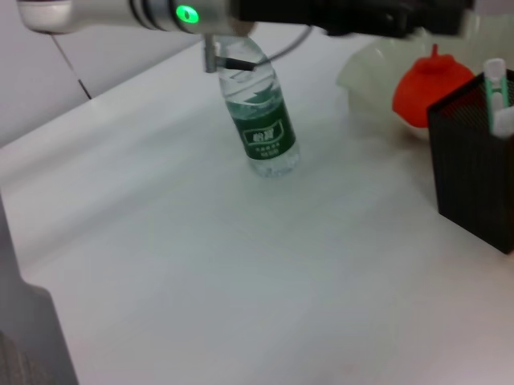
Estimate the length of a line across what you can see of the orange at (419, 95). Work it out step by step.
Physical size ≈ 7.6 cm
Edges: (400, 117), (454, 59)
Size in pixels = √((454 − 400)² + (117 − 59)²) = 79 px
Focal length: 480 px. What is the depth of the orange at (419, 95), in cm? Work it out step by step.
Depth = focal length × physical size ÷ size in pixels = 480 × 7.6 ÷ 79 = 46.2 cm
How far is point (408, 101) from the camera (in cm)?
49.3
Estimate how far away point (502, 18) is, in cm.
53.8
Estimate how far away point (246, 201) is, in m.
0.527
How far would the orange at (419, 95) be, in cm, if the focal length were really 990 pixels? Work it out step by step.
Depth = focal length × physical size ÷ size in pixels = 990 × 7.6 ÷ 79 = 95.2 cm
